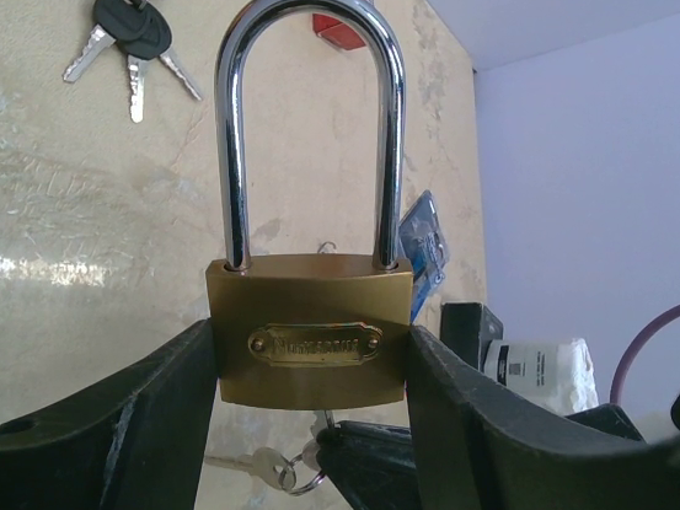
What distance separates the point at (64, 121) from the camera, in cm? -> 24 centimeters
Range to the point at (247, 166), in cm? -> 34 centimeters
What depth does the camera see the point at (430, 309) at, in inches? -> 24 inches
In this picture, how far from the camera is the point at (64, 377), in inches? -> 9 inches
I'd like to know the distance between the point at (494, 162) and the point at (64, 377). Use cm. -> 80 centimeters
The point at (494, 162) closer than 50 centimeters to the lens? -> Nope
